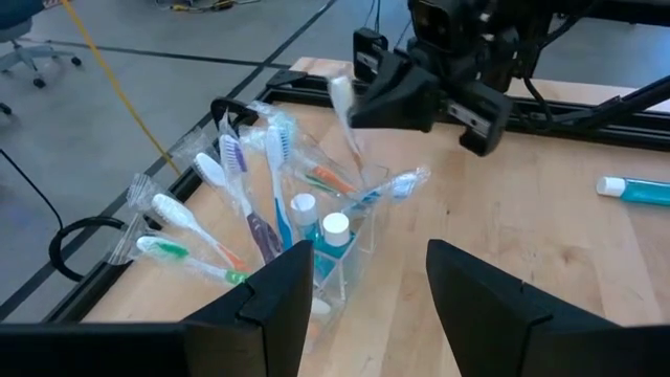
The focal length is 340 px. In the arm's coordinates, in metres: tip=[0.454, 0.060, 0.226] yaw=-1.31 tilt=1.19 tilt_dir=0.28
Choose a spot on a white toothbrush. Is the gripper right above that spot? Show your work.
White toothbrush: at (342, 96)
Spot straight below the gripper: below the picture
Error right in the picture ≈ -0.008 m
Error up in the picture ≈ 0.214 m
Picture right, in the arm's axes = (cos(yaw), sin(yaw)) = (cos(-1.31), sin(-1.31)) = (0.258, -0.966)
Picture up, in the arm's axes = (-sin(yaw), cos(yaw)) = (0.966, 0.258)
Move = error right × picture right + error up × picture up = -0.008 × (0.258, -0.966) + 0.214 × (0.966, 0.258) = (0.205, 0.063) m
Goal = tip + move = (0.454, 0.060) + (0.205, 0.063) = (0.659, 0.123) m
Distance to move = √(0.205² + 0.063²) = 0.214 m
Lined up (within 0.02 m)? 0.214 ≥ 0.02, so no
